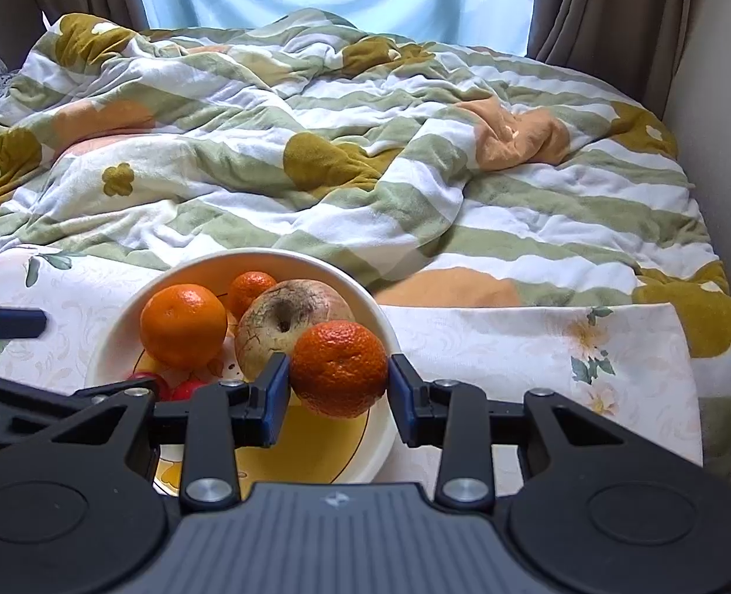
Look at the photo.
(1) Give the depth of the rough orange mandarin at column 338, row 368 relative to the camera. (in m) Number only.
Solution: 0.127
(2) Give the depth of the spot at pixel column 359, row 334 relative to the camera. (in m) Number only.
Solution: 0.134
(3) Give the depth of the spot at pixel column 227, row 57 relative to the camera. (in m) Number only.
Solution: 0.773
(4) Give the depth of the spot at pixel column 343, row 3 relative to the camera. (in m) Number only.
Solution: 1.131
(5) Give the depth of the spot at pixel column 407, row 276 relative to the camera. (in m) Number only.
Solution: 0.539
